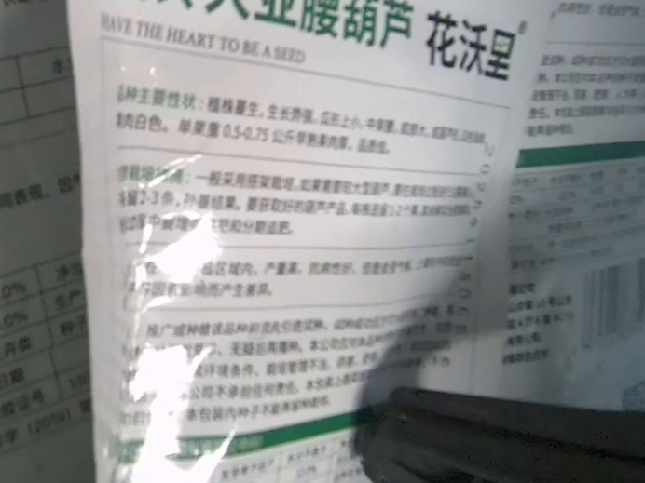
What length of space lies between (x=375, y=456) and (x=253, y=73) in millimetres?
75

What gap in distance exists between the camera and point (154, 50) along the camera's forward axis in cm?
9.4

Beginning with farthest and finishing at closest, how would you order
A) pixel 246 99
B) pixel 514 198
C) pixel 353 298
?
pixel 514 198 > pixel 353 298 > pixel 246 99

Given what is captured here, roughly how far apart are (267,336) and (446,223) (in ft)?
0.152

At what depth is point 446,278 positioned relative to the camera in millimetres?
148

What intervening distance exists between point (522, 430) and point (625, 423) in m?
0.014

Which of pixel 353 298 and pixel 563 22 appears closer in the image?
pixel 353 298

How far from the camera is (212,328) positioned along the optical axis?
110mm

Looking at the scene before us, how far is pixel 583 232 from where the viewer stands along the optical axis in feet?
0.581

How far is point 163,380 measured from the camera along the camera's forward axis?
10.6 centimetres

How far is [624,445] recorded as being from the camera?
0.395ft

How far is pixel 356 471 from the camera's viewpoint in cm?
14.1

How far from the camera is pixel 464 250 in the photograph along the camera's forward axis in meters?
0.150

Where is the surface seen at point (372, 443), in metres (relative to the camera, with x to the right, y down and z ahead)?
(0.007, 0.037, 0.138)

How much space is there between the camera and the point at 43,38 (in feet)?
0.279

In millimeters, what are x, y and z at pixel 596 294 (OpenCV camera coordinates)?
(60, 11, 183)

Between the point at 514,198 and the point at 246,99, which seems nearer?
the point at 246,99

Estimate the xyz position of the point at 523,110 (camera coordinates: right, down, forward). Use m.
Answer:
(0.039, -0.027, 0.156)

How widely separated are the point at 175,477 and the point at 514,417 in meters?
0.059

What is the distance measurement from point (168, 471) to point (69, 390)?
2.3 centimetres

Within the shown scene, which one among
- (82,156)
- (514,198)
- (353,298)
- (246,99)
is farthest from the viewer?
(514,198)

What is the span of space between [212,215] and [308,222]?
0.065ft
